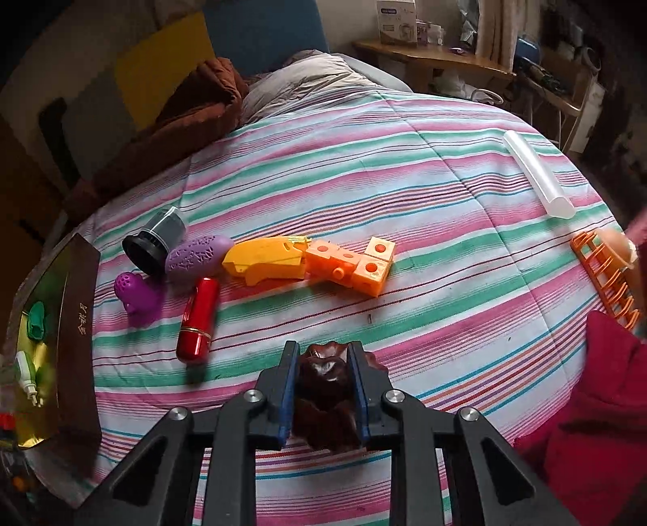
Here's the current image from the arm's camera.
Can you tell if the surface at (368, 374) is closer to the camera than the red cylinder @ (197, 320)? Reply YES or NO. YES.
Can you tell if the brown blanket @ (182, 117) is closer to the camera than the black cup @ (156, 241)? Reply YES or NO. NO.
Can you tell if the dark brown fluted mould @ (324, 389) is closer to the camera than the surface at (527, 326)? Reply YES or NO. YES.
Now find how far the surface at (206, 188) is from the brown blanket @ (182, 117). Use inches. 6.7
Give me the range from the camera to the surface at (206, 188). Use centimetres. 27.8
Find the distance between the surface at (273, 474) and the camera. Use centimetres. 12.8
